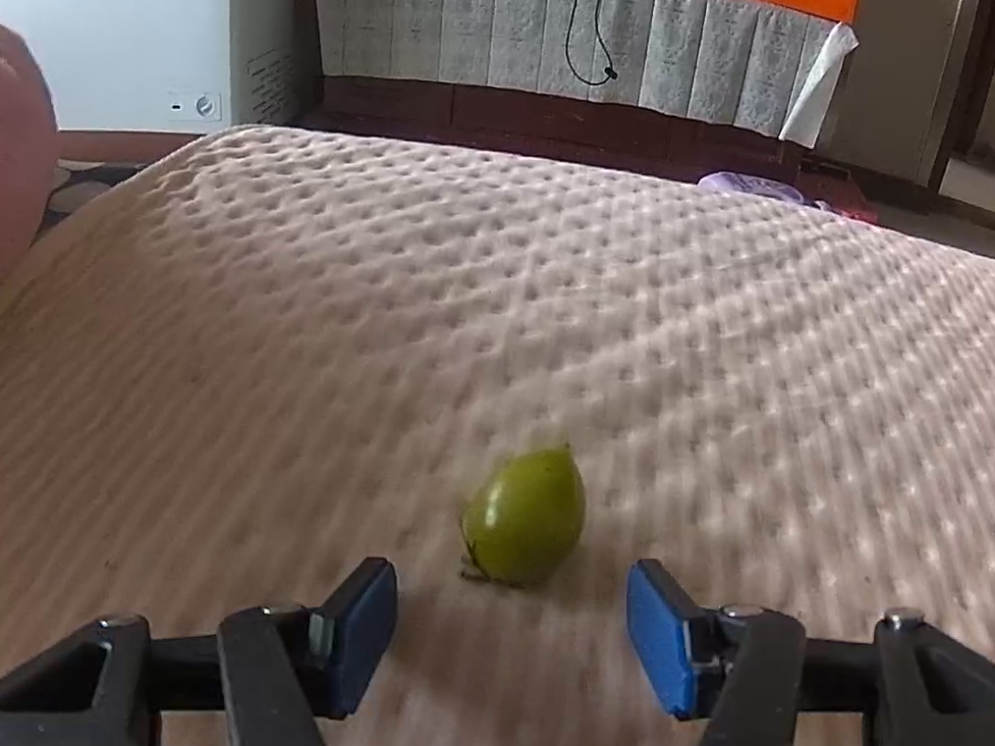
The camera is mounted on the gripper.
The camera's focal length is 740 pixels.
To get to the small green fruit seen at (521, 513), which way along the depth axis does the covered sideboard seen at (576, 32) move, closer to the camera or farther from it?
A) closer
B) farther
A)
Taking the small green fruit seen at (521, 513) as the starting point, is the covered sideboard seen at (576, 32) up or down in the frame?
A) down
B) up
B)
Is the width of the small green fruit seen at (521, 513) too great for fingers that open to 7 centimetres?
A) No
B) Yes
A)
